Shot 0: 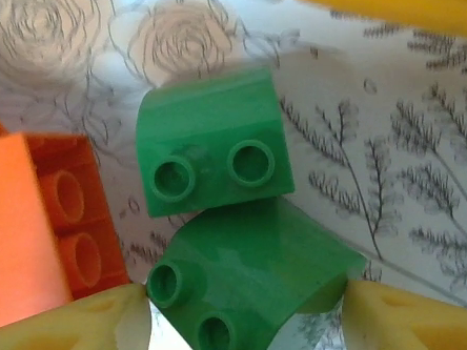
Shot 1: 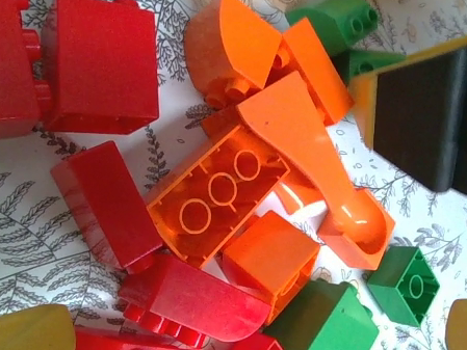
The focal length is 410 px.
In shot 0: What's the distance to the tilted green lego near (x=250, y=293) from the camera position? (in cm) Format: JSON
{"estimate_cm": 8.2}
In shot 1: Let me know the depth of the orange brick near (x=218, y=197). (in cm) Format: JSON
{"estimate_cm": 16.3}
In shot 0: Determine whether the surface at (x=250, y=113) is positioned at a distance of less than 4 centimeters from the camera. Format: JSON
{"estimate": false}
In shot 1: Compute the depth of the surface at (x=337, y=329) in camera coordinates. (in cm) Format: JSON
{"estimate_cm": 17.4}
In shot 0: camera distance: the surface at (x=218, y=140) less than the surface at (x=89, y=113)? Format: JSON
{"estimate": true}
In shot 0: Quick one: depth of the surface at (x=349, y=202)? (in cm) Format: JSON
{"estimate_cm": 11.2}
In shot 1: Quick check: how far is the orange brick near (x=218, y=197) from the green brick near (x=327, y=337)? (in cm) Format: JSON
{"estimate_cm": 7.6}
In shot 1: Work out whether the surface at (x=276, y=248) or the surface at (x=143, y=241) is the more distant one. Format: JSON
{"estimate": "surface at (x=276, y=248)"}
